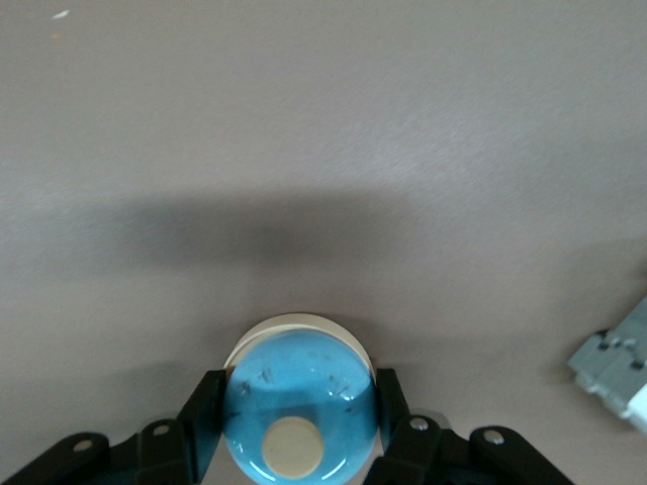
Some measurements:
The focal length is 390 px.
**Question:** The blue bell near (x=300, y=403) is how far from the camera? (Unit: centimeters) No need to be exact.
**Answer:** 13cm.

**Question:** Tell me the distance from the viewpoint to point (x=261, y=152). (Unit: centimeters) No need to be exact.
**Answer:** Estimated at 16cm.

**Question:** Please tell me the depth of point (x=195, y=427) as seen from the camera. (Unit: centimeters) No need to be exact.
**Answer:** Estimated at 12cm.

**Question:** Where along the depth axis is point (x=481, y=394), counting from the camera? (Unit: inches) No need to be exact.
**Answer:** The depth is 6in.

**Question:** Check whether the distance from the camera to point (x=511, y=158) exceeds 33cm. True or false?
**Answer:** False.

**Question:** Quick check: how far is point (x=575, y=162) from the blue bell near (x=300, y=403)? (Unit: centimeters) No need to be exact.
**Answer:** Approximately 14cm.

